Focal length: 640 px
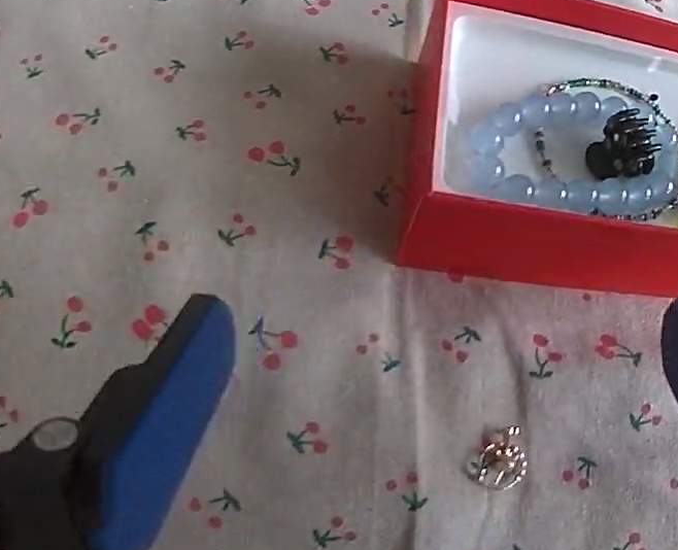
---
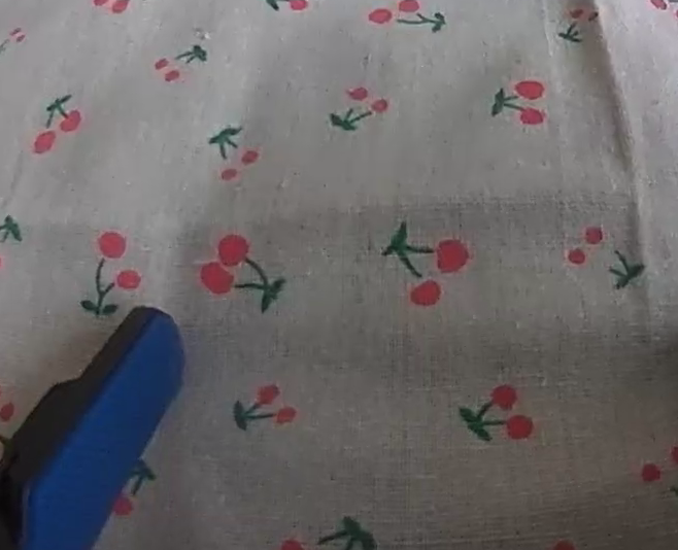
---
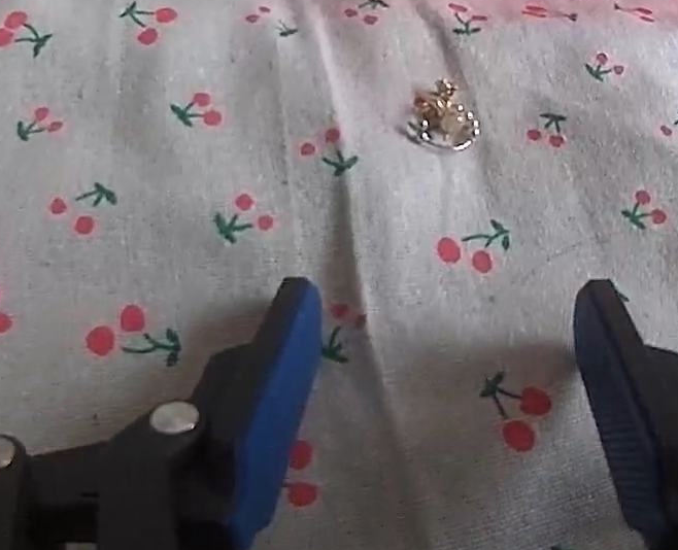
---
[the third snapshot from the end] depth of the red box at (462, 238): 7.6 in.
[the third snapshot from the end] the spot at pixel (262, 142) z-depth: 8.9 in.
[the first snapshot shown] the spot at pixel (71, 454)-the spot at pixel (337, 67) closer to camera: The spot at pixel (71, 454).
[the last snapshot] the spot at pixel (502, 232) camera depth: 5.5 in.
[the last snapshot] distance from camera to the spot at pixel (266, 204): 5.3 in.
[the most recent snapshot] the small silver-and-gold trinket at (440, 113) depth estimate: 6.1 in.
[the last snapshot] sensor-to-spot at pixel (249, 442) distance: 3.2 in.
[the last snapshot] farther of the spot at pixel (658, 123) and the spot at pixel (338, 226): The spot at pixel (658, 123).
